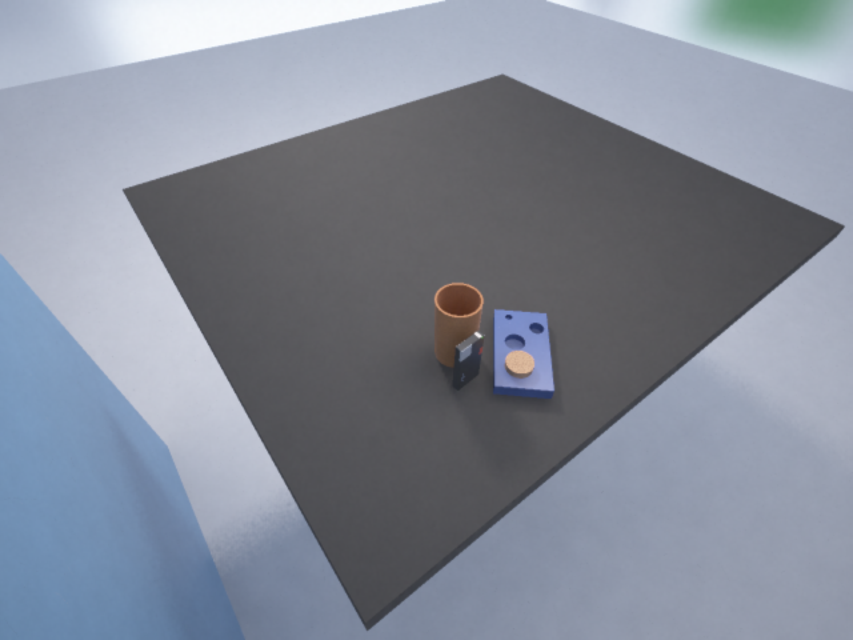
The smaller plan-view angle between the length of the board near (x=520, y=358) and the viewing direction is 5 deg.
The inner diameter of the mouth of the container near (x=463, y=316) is 2 inches.
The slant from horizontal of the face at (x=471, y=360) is 90 deg.
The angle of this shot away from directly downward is 42 deg.
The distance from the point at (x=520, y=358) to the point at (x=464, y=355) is 4 inches.
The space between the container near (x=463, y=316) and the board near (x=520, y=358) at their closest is 1 inch.
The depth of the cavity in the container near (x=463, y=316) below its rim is 4 inches.
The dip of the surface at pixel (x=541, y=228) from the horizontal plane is 0 deg.
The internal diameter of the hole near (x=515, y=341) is 1 inch.
